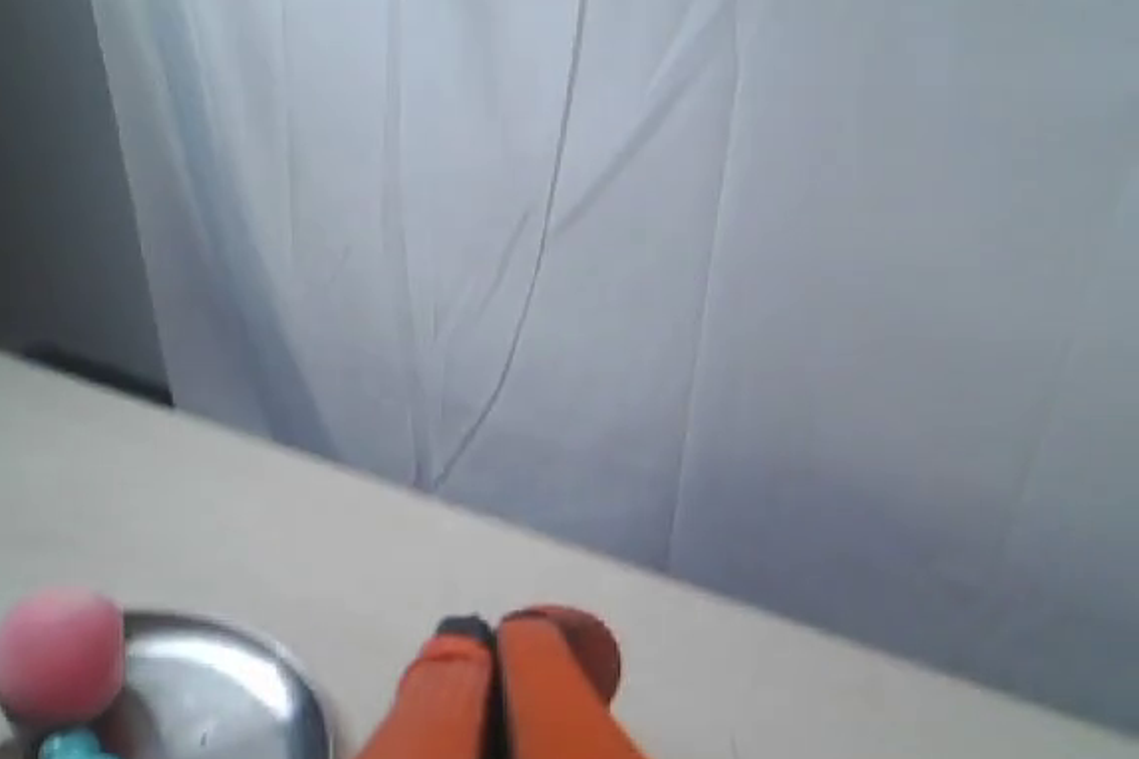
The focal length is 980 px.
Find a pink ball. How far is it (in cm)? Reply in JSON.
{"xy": [54, 654], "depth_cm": 53.2}
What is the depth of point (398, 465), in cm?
103.9
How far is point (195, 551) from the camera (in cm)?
74.0
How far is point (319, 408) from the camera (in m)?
1.057
